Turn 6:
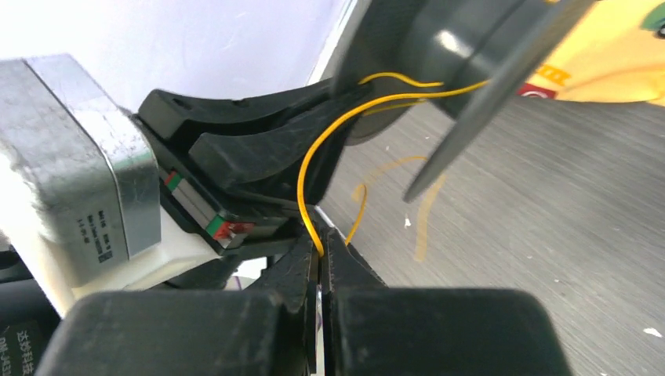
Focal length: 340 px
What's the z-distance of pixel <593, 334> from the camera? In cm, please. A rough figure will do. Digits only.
35
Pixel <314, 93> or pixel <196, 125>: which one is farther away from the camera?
pixel <314, 93>
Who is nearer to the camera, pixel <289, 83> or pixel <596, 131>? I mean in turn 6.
pixel <596, 131>
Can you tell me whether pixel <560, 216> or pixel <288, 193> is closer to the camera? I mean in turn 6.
pixel <288, 193>
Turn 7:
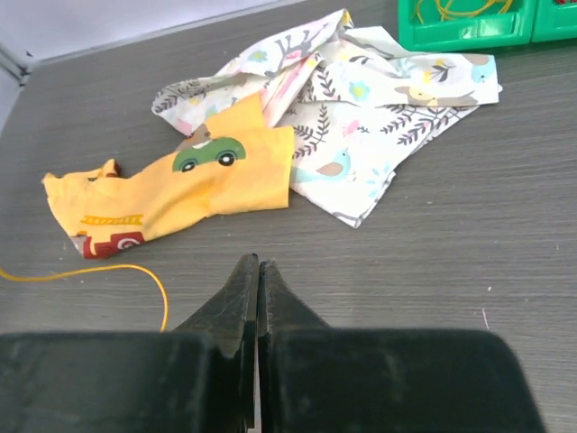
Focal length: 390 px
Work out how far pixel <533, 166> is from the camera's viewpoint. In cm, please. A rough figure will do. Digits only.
36
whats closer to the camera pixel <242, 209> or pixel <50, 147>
pixel <242, 209>
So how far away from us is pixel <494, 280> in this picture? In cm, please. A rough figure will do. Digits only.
33
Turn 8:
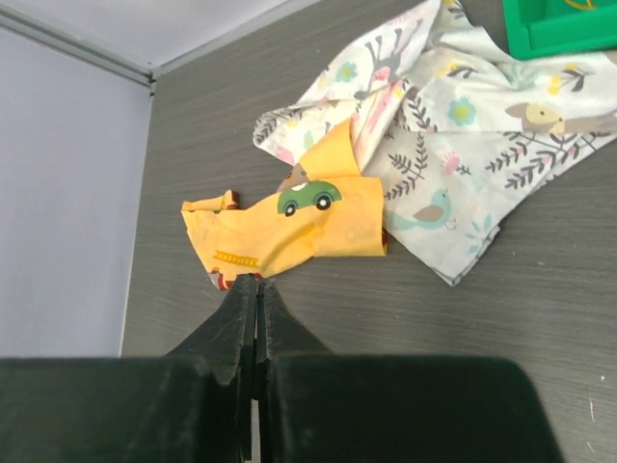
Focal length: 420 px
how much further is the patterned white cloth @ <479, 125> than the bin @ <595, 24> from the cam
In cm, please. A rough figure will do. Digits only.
7
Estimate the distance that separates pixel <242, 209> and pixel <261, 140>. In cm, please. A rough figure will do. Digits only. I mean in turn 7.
8
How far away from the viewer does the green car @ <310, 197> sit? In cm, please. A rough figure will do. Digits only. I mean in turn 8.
48
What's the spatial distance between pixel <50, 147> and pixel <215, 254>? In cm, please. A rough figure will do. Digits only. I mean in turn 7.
37
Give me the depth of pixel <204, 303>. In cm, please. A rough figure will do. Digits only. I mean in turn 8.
63
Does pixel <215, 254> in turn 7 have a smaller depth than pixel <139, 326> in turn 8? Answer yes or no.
yes
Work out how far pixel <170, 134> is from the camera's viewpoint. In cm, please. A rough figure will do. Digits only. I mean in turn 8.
76
